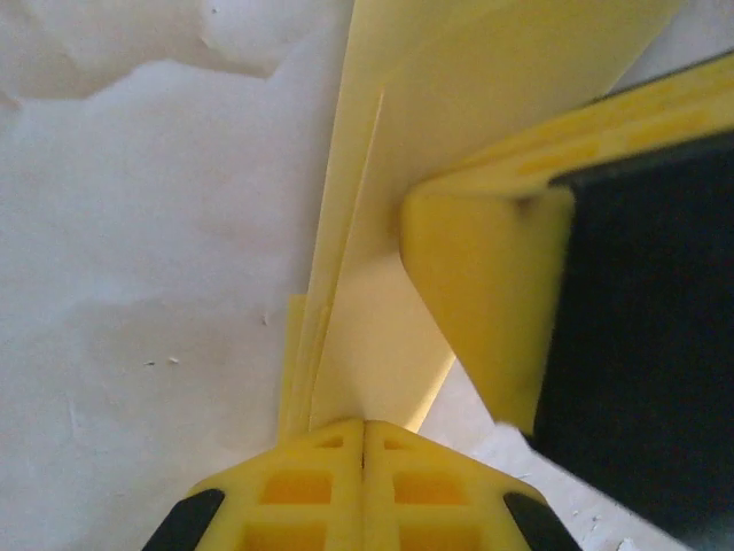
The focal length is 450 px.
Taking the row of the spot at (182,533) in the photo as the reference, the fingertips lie above it.
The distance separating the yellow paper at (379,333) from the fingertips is 2.4 centimeters.
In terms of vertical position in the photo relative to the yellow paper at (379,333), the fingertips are further down.
